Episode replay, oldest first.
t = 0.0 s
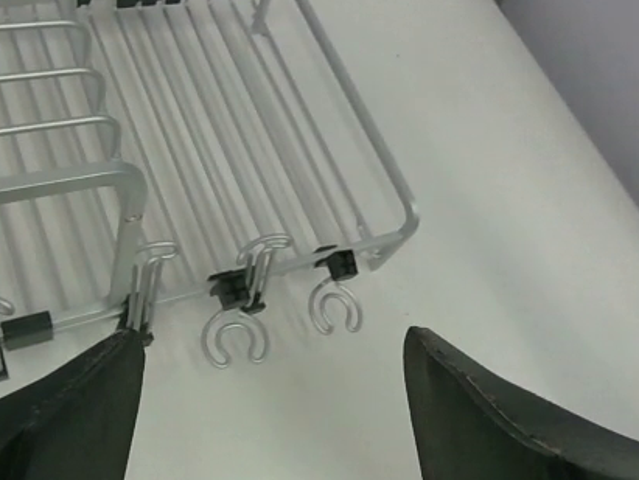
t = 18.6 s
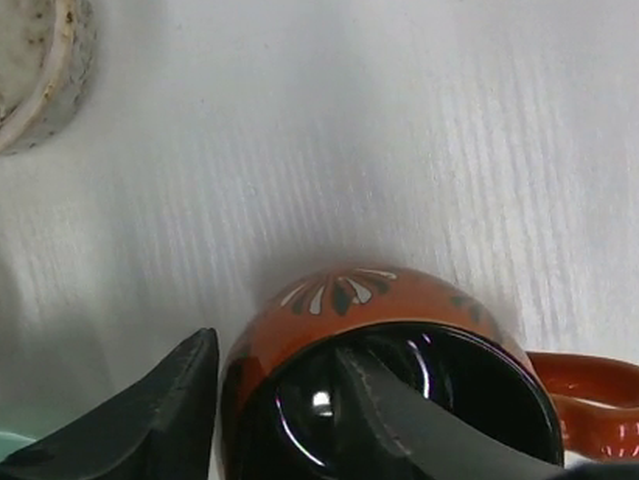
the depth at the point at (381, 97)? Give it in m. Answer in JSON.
{"answer_m": 0.178}

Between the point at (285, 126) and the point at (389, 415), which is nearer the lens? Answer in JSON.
{"answer": "point at (389, 415)"}

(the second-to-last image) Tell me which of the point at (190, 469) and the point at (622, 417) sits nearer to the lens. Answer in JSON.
{"answer": "point at (190, 469)"}

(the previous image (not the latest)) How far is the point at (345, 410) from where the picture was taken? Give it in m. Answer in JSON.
{"answer_m": 0.497}

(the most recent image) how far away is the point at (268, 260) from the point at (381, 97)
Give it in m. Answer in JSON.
{"answer_m": 0.057}

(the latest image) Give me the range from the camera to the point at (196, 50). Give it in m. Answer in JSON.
{"answer_m": 0.171}

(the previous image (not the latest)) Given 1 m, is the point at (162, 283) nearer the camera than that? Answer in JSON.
{"answer": true}

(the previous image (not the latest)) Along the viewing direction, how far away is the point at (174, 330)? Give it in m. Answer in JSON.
{"answer_m": 0.478}

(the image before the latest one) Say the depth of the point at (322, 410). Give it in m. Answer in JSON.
{"answer_m": 0.490}

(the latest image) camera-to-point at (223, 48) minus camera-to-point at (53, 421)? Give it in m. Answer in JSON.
{"answer_m": 0.025}

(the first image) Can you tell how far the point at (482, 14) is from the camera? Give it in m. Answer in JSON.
{"answer_m": 0.827}

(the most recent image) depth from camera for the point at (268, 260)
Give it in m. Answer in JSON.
{"answer_m": 0.180}

